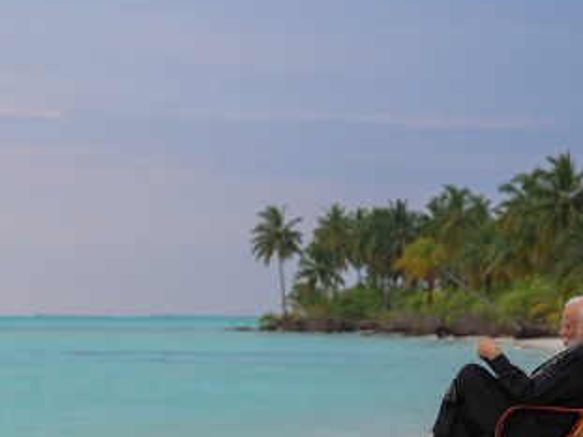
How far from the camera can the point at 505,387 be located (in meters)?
7.42

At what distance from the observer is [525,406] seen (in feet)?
24.0

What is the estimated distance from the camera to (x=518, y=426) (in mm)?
7419

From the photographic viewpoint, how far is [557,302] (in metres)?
77.9

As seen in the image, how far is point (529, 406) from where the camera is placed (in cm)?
730

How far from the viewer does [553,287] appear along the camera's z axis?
79740 mm

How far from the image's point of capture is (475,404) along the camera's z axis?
24.3 ft

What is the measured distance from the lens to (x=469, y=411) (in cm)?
745

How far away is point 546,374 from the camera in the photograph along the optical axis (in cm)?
735
